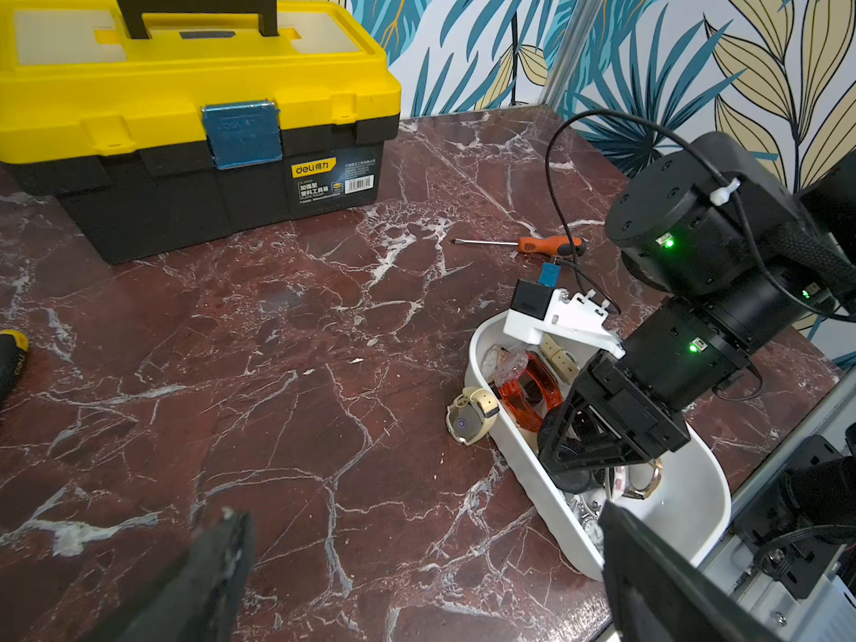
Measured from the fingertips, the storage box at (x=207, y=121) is thirty-seven centimetres away.
